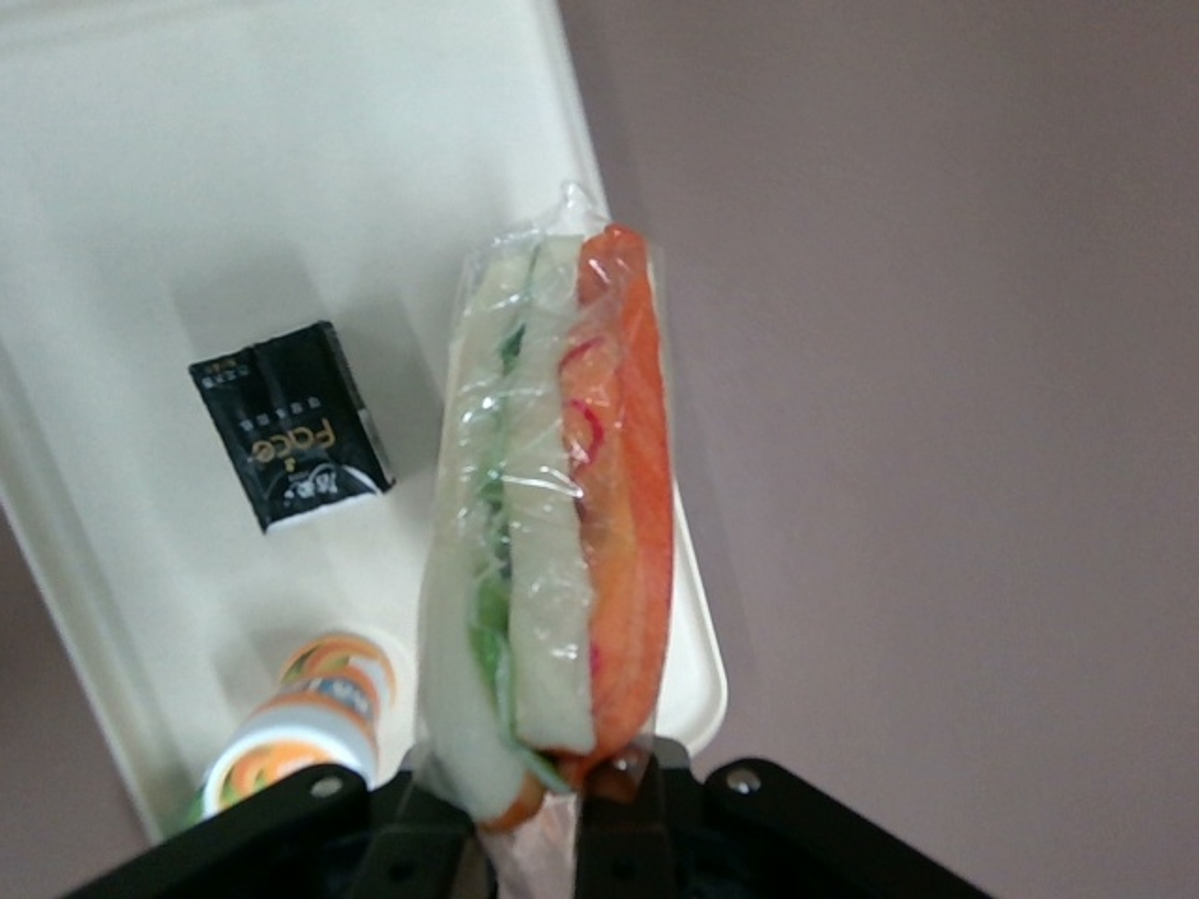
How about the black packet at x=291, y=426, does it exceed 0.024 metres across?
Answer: yes
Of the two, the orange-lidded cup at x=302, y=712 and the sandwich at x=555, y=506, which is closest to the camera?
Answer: The sandwich, it seems.
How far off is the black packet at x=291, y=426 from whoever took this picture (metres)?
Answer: Depth: 0.277 metres.
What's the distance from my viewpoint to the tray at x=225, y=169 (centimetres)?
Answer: Its depth is about 28.7 centimetres.
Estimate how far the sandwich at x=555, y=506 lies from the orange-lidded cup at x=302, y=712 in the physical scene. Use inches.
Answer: Best guess: 7.9 inches.
